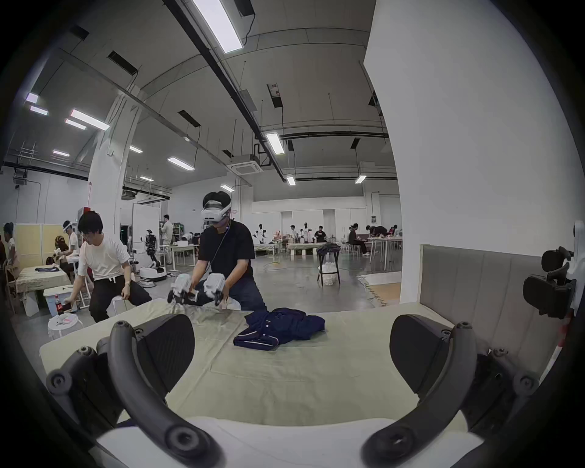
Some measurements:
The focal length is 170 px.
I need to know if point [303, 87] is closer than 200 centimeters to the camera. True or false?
False.
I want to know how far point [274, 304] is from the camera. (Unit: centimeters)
226.1 centimeters.
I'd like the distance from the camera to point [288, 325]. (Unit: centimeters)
71.8 centimeters.
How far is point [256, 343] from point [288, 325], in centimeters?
16.8 centimeters.
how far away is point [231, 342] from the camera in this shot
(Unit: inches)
25.7 inches.
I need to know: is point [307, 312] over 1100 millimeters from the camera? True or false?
True.
